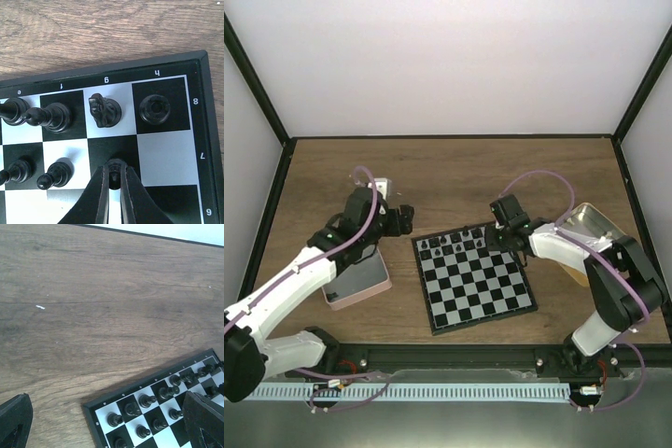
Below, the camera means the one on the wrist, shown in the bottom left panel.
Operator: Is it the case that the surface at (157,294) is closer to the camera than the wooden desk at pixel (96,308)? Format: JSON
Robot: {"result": false}
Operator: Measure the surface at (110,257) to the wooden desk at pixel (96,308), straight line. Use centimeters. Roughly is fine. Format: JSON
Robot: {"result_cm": 15}
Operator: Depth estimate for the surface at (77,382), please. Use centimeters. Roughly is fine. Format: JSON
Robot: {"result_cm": 28}
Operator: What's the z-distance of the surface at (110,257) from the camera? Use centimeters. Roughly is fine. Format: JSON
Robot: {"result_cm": 42}
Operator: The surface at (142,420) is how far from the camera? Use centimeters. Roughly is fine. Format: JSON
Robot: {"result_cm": 26}
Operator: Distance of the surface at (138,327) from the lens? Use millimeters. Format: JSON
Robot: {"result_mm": 358}
